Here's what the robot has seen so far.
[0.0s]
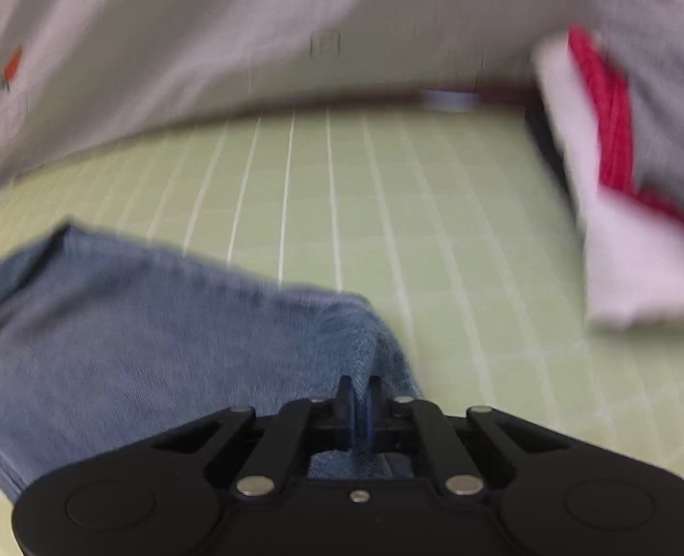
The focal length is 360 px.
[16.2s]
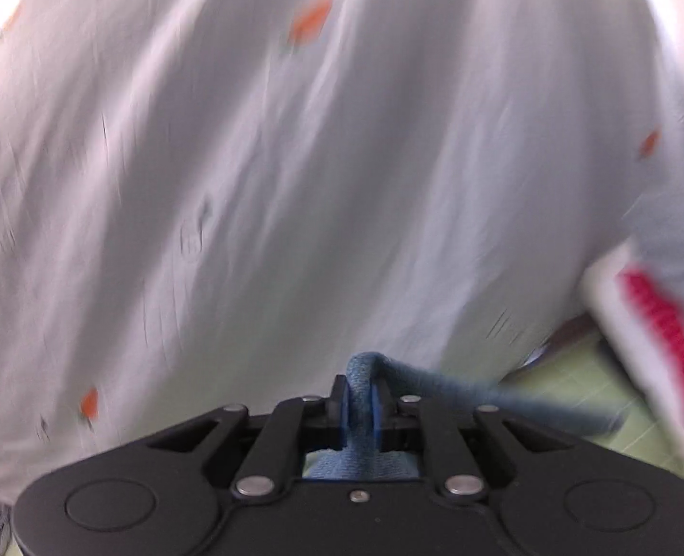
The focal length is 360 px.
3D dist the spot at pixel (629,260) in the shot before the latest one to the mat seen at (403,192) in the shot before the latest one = 19 cm
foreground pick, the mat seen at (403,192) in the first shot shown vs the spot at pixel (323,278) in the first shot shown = the spot at pixel (323,278) in the first shot shown
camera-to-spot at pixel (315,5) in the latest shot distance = 26 cm
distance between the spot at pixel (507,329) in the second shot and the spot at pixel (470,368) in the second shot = 7 cm
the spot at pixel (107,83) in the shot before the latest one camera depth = 32 cm
